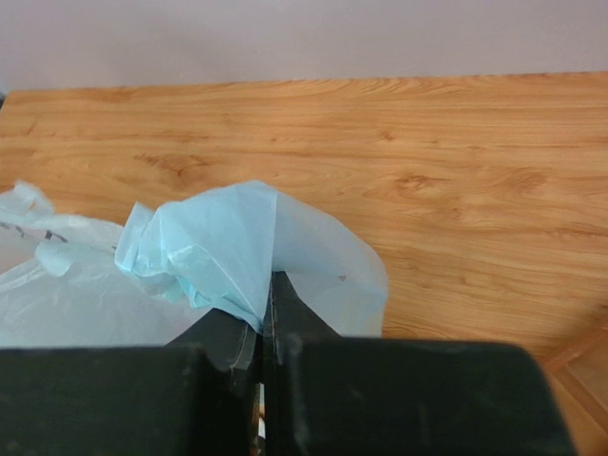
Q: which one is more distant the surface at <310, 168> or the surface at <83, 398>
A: surface at <310, 168>
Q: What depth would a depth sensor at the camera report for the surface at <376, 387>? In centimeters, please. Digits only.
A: 3.3
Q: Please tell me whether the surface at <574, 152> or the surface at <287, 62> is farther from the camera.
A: surface at <287, 62>
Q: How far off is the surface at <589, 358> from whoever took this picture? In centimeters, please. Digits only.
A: 40.3
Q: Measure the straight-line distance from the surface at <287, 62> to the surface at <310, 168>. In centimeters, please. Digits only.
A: 15.1
